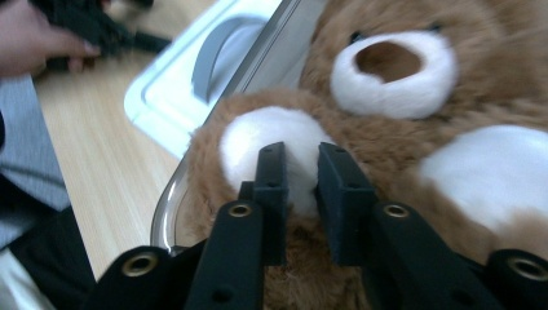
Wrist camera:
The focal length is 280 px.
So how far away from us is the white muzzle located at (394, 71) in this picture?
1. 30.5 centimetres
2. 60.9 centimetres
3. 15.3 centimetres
3. 15.3 centimetres
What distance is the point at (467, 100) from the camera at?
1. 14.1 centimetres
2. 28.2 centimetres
1. 14.1 centimetres
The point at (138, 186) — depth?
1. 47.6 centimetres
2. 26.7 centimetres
2. 26.7 centimetres
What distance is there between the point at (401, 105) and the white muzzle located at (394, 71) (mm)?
20 millimetres.
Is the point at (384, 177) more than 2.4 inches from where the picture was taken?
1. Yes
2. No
1. Yes
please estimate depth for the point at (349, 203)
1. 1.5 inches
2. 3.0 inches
2. 3.0 inches
